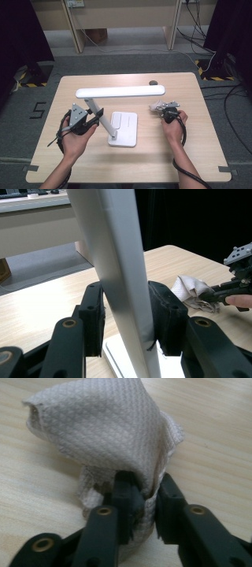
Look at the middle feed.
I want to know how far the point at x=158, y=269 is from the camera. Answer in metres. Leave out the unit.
0.548
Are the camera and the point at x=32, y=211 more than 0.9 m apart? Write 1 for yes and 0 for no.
1
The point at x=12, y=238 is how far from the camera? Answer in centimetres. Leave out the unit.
133.2
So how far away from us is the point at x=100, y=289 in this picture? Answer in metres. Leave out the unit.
0.096
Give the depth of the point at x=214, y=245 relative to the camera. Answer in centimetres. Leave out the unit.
118.1
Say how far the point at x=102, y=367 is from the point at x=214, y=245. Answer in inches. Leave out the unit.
45.9
